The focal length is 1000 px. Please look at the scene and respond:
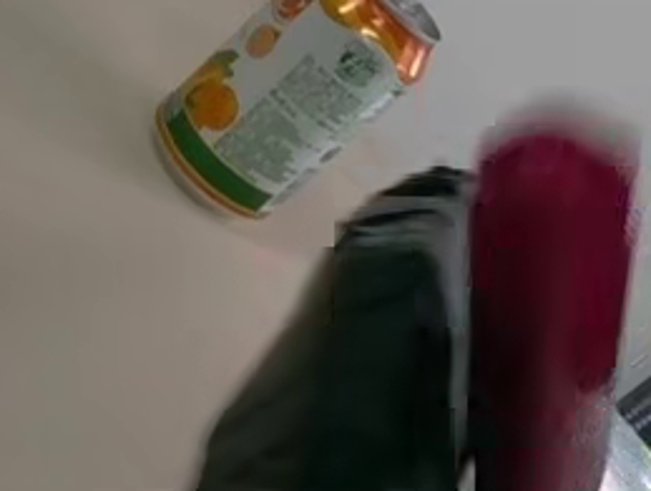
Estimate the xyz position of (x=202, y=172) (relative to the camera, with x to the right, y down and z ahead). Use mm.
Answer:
(-43, -27, 368)

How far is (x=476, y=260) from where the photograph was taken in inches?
3.36

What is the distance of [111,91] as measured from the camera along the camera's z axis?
1.232 ft

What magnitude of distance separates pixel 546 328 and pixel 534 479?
0.055 feet

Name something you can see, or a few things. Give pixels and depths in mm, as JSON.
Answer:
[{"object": "pink-capped pen", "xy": [549, 237], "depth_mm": 79}]

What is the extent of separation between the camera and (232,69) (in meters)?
0.361

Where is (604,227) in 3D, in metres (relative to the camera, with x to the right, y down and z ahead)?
(0.023, -0.001, 0.080)

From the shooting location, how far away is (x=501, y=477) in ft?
0.304

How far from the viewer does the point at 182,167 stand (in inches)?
14.53

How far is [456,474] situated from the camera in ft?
0.272

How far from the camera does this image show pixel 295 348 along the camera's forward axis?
7.3cm

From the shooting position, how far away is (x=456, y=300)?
8.2 cm
